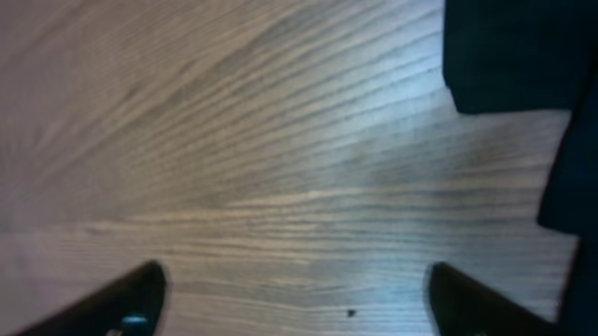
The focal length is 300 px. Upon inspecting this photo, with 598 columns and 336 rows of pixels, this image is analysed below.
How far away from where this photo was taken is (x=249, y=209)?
24.5 centimetres

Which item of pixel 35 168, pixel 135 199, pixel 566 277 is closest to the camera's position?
pixel 566 277

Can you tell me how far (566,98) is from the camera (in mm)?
145

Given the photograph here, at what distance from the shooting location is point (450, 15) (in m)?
0.159

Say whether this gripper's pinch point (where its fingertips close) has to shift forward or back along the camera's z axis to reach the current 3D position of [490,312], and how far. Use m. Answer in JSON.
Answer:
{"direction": "back", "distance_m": 0.029}

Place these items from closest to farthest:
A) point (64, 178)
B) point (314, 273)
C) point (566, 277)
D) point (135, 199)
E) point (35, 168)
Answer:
point (566, 277)
point (314, 273)
point (135, 199)
point (64, 178)
point (35, 168)

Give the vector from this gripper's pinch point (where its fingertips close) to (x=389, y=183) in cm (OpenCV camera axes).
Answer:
(5.9, -2.4, 9.8)

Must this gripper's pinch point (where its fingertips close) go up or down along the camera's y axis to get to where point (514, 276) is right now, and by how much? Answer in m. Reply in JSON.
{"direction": "down", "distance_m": 0.028}

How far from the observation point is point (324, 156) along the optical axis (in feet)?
0.682

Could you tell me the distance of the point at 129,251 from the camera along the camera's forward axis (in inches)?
12.80

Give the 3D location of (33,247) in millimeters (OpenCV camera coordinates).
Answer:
(-370, 114, 422)

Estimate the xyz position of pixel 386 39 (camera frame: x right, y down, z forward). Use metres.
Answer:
(0.053, -0.075, 0.177)

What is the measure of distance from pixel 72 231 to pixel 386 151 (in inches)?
15.22

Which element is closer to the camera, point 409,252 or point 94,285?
point 409,252

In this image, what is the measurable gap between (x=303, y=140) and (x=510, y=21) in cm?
13.1

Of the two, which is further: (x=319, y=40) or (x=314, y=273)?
(x=314, y=273)

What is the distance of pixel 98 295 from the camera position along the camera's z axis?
6.8cm

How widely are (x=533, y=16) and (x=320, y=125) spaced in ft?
0.406

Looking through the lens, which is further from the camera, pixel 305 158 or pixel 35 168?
pixel 35 168

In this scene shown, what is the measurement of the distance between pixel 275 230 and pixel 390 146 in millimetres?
109

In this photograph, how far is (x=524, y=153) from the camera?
0.159 metres

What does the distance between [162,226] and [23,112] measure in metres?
0.246

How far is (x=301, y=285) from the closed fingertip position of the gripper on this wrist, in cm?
15.3

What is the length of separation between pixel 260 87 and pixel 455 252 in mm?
169

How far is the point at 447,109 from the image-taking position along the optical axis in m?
0.171

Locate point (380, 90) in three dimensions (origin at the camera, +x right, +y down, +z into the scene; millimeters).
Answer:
(51, -47, 184)

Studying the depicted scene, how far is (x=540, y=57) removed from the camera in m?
0.146
